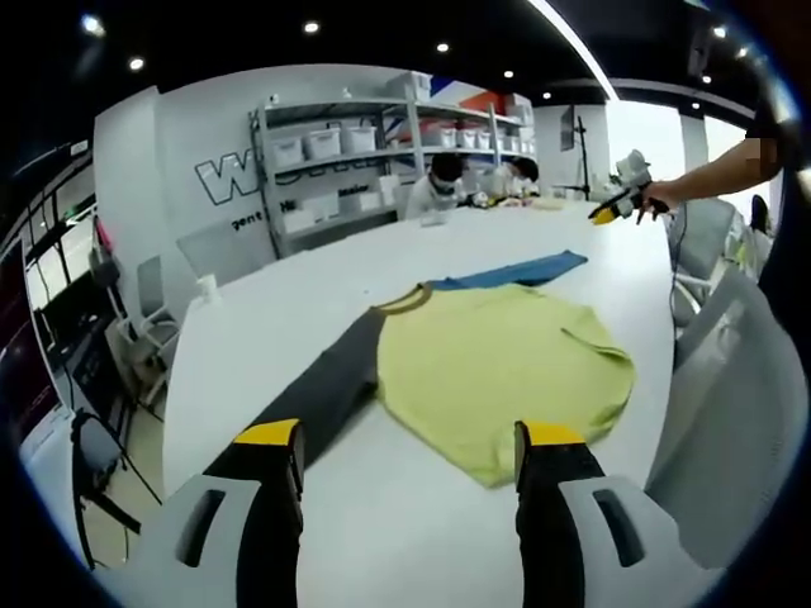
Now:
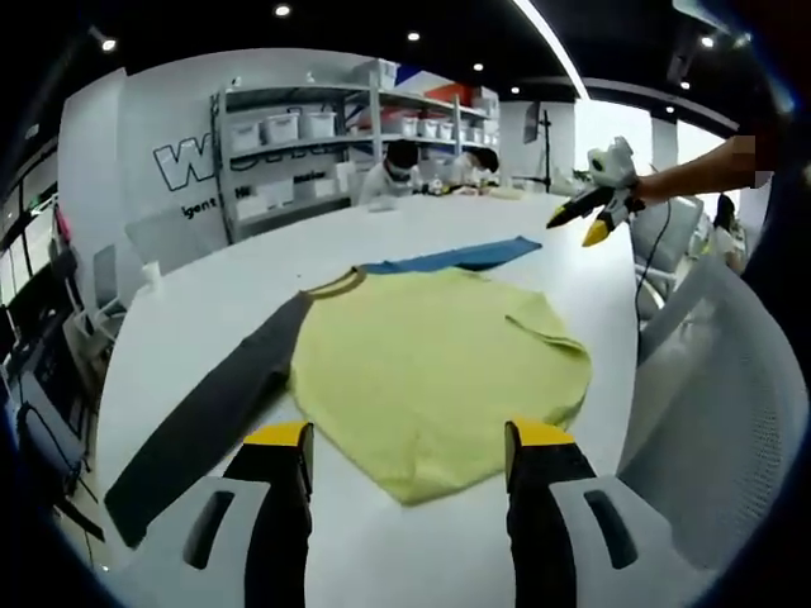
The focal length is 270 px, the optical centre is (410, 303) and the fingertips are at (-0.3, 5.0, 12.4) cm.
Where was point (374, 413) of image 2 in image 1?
[458, 415]
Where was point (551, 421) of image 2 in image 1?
[599, 420]
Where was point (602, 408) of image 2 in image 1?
[642, 409]
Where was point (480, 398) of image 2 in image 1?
[545, 401]
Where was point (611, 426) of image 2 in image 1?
[649, 426]
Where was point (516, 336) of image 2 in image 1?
[570, 346]
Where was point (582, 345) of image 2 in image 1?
[626, 353]
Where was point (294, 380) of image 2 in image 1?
[383, 389]
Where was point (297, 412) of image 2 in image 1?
[388, 416]
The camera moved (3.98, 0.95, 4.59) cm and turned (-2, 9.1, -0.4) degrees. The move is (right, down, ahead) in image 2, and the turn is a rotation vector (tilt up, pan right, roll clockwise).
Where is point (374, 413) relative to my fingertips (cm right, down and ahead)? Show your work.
Same point in image 1: (458, 415)
Lens distortion: too large to triangulate
Depth by eye ≈ 22.8 cm
Right of the camera ≈ -3.3 cm
Down from the camera ≈ 10.0 cm
From the fingertips = (right, down, depth) - fingertips = (-3.3, 10.0, 22.8) - (-0.3, 5.0, 12.4) = (-3.0, 5.0, 10.4) cm
Between the fingers? no
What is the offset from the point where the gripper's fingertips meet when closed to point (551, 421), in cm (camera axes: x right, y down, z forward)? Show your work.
Same point in image 1: (599, 420)
Lens distortion: too large to triangulate
Depth by eye ≈ 19.8 cm
Right of the camera ≈ 12.5 cm
Down from the camera ≈ 10.4 cm
From the fingertips = (right, down, depth) - fingertips = (12.5, 10.4, 19.8) - (-0.3, 5.0, 12.4) = (12.8, 5.4, 7.4) cm
Between the fingers? no
